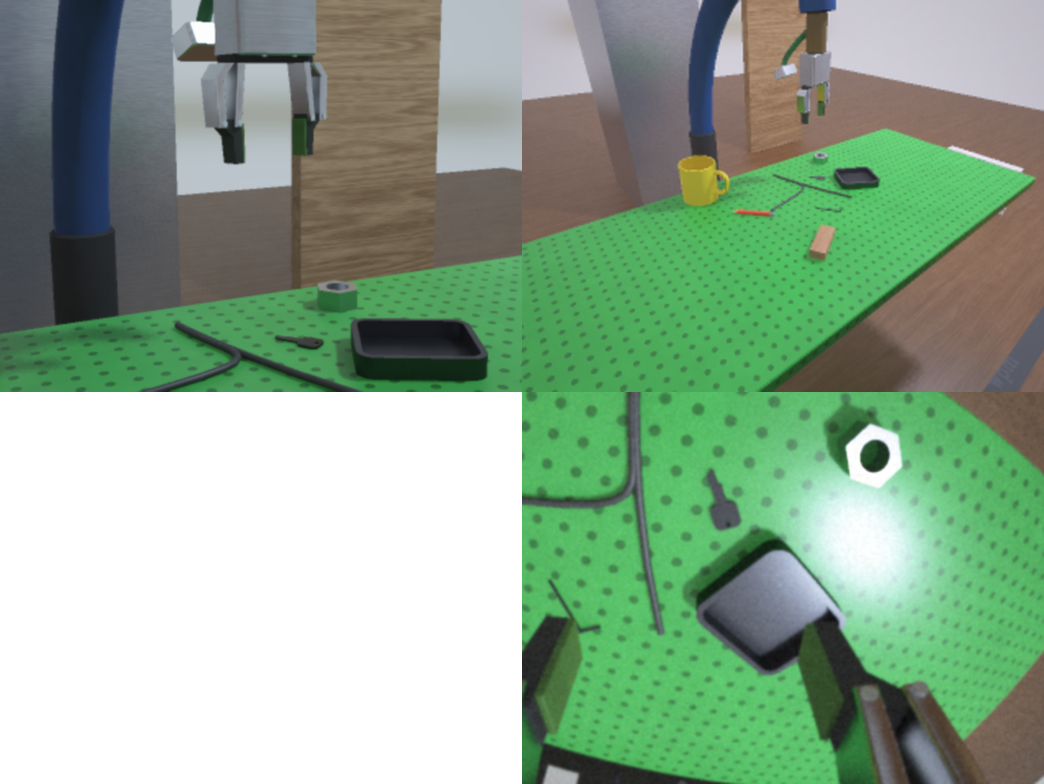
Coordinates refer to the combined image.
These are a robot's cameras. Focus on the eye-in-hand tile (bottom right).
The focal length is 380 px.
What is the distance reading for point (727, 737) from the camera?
412 millimetres

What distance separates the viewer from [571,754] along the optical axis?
1.784 feet

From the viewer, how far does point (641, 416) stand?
8.45 inches

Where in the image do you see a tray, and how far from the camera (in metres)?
[765,606], 0.313 metres

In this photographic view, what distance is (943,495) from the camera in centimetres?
29.4

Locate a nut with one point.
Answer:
(883, 457)

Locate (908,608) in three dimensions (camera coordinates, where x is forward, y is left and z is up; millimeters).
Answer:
(351, -120, -20)

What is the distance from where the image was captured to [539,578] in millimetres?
260

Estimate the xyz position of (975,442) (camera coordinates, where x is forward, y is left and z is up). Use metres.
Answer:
(0.273, -0.165, 0.112)

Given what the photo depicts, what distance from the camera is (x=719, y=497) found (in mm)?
254

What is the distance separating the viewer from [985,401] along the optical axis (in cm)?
93.9

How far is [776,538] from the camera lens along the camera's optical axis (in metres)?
0.284

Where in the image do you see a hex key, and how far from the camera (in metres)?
(568, 610), 0.279 metres
